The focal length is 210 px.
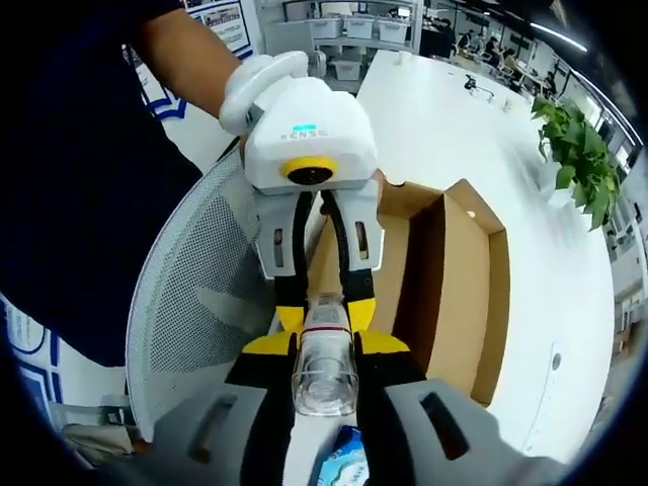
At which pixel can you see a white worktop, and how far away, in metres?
[444,122], 0.507 metres

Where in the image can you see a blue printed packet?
[339,468]

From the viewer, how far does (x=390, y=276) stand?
0.313 metres

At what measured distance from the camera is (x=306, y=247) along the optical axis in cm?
34.9

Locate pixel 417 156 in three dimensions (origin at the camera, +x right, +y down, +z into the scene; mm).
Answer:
(215, -192, 434)

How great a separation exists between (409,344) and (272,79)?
1.009 feet

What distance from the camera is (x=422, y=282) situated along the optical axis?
0.273 meters

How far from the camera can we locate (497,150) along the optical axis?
17.54 inches

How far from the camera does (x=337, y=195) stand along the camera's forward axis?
14.6 centimetres

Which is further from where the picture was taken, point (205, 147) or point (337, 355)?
point (205, 147)

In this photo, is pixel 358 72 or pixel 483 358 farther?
pixel 358 72

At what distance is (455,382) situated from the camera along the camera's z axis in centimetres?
18.9

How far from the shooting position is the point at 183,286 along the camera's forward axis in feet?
0.768

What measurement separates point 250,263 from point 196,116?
1499 mm

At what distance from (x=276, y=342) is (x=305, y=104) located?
0.115 meters

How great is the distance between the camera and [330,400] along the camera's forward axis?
0.216 ft

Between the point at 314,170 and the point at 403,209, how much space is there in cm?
27.2

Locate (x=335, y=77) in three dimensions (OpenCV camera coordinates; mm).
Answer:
(125, -1885, 1954)

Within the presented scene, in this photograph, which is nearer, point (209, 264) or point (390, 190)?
point (209, 264)
